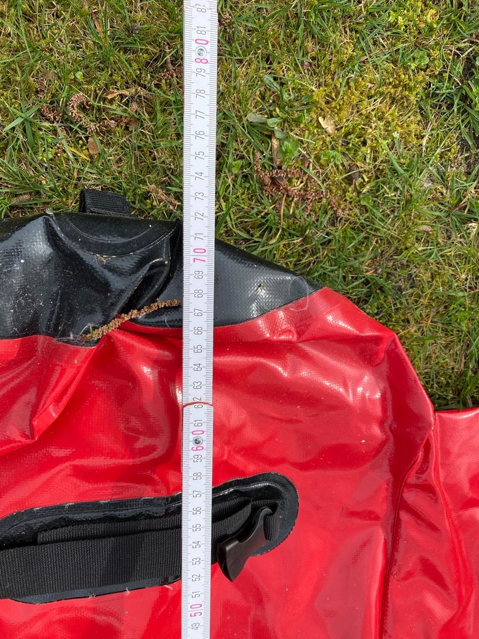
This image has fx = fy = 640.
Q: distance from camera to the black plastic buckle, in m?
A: 0.338 m.
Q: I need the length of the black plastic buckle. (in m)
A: 0.042 m.
